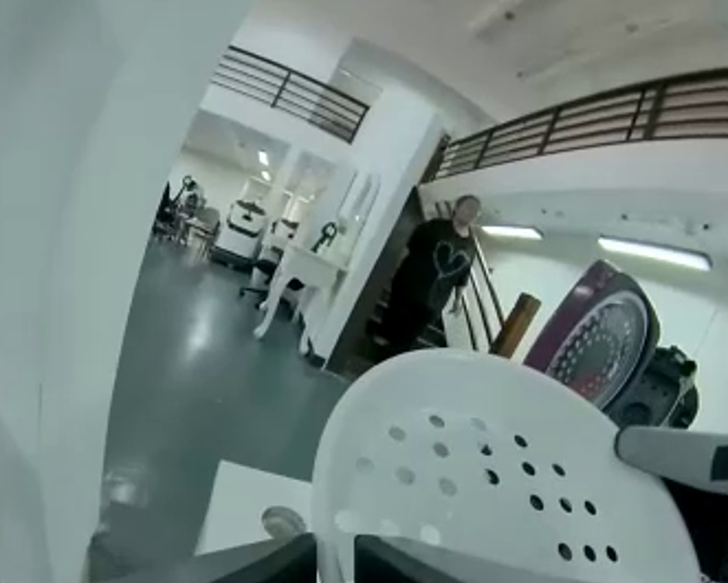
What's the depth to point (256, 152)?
5.25 m
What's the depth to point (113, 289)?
0.40 m
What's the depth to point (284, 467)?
1.22 m
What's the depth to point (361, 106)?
5.52 m
